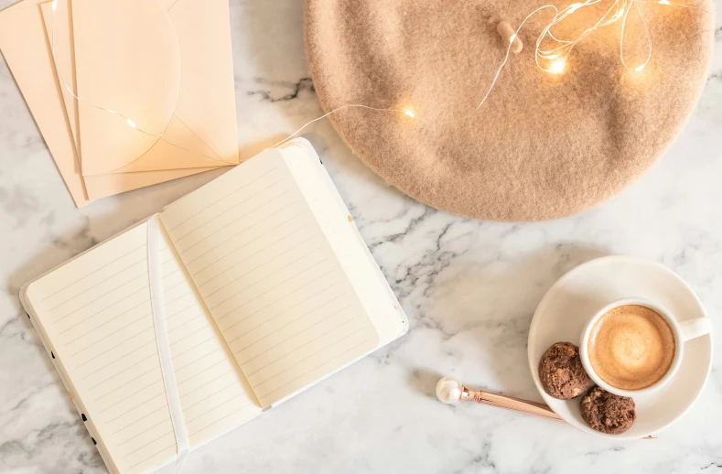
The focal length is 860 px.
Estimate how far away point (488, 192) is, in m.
0.539
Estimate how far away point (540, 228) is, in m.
0.562
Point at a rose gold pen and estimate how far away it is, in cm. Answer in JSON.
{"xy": [484, 397], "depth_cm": 55.5}
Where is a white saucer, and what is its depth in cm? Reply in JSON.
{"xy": [600, 293], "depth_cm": 54.0}
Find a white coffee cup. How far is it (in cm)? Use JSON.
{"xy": [675, 328], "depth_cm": 50.9}
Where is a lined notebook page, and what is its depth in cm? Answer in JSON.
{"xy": [270, 278], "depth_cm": 53.7}
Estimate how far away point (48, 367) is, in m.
0.572
